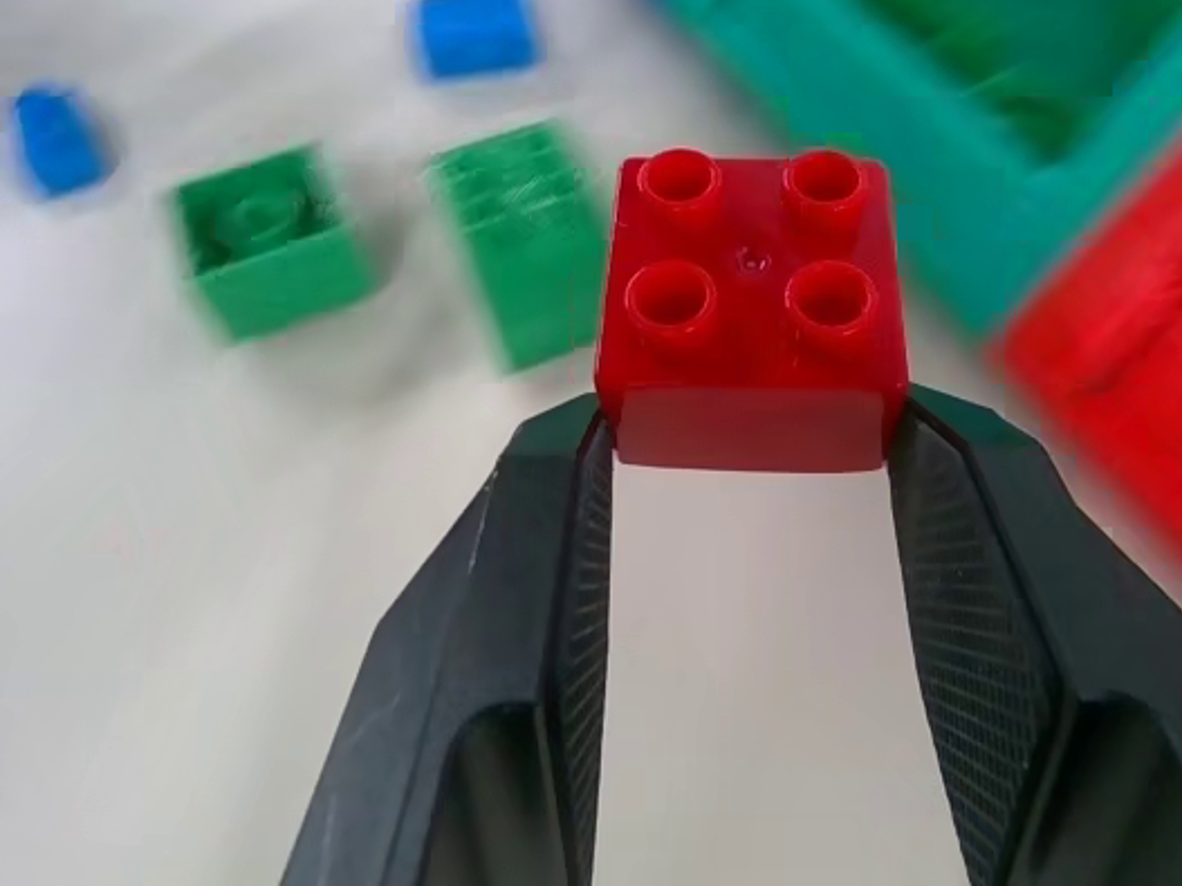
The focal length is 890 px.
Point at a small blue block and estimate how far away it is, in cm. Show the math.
Pixel: (472, 32)
Opposite edges: (416, 40), (529, 24)
Size in pixels = sqrt((529 - 416)**2 + (40 - 24)**2) = 114 px
Physical size ~ 3.1 cm
Depth = focal length * physical size / size in pixels = 890 * 3.1 / 114 = 24.2 cm
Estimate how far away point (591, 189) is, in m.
0.19
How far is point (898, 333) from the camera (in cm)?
9.5
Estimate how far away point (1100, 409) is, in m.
0.14
